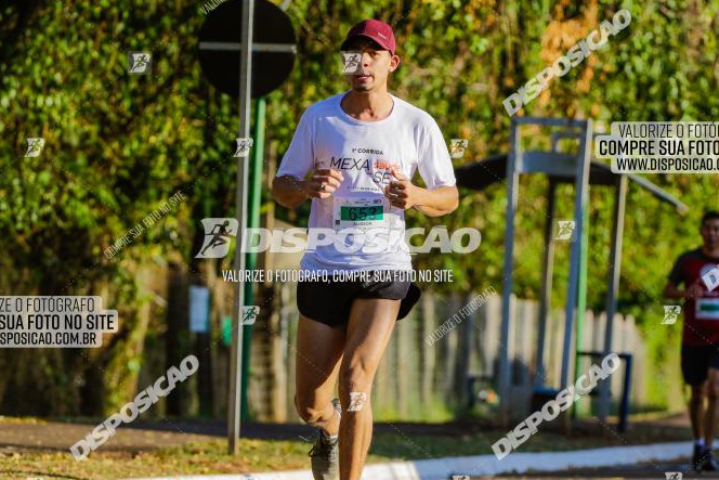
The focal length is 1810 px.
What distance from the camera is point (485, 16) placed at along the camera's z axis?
16983 mm

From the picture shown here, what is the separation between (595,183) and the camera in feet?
66.4

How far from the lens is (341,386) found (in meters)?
8.29

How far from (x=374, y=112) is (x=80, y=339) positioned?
8.55 meters

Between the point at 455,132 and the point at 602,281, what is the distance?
12.4m

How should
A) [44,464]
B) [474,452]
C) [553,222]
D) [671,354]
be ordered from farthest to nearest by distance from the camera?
[671,354], [553,222], [474,452], [44,464]

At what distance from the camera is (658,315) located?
35483mm

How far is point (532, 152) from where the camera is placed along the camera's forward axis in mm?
18566

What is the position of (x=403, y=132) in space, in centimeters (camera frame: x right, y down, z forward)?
(21, -50, 848)

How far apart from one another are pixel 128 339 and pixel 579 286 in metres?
5.14

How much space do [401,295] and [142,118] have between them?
9.64 metres

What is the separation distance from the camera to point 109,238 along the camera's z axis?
1891cm

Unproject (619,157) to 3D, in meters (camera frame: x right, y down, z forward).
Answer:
(2.74, -0.86, 19.02)

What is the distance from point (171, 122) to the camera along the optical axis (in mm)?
17833

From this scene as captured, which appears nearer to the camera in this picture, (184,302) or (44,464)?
(44,464)

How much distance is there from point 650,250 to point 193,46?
16.0 m

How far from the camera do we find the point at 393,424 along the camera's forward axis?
18.9 meters

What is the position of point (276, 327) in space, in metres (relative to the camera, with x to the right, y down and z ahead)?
(-1.00, 1.06, 21.91)

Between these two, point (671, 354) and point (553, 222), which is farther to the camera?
point (671, 354)

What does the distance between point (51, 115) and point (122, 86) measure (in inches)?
50.1

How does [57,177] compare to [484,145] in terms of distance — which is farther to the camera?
[484,145]

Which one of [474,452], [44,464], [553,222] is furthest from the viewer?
[553,222]

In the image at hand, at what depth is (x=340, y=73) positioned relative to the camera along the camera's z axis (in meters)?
17.8
